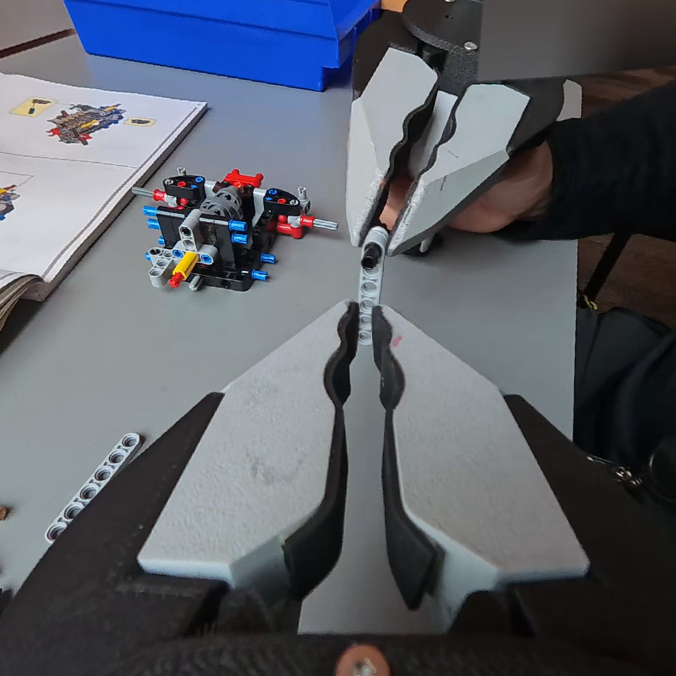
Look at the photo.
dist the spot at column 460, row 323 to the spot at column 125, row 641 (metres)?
around 0.227 m

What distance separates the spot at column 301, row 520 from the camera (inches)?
around 2.7 in

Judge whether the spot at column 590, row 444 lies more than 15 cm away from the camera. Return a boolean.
true

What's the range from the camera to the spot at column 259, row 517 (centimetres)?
around 7.1 cm

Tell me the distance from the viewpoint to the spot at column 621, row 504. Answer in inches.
around 2.7 in

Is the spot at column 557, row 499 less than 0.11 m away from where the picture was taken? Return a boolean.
true

